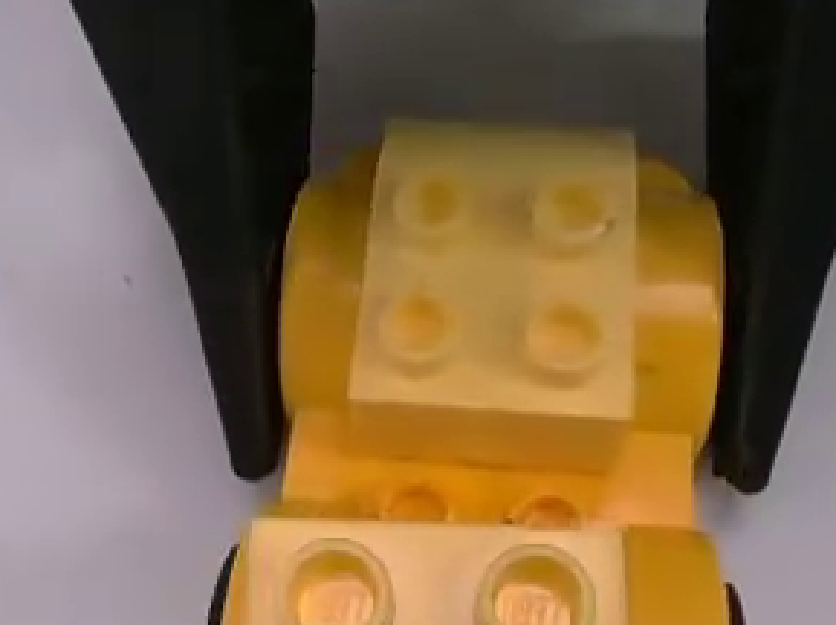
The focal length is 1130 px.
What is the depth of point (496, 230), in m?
0.133
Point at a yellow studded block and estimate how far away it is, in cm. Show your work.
Location: (496, 302)
Edge pixels: (489, 464), (506, 132)
Apparent span = sqrt((506 - 489)^2 + (464 - 132)^2) = 332 px
Actual span ≈ 4.1 cm
Depth = focal length * actual span / apparent span = 1130 * 4.1 / 332 = 14.0 cm
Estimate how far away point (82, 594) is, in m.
0.159
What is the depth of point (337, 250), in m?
0.137
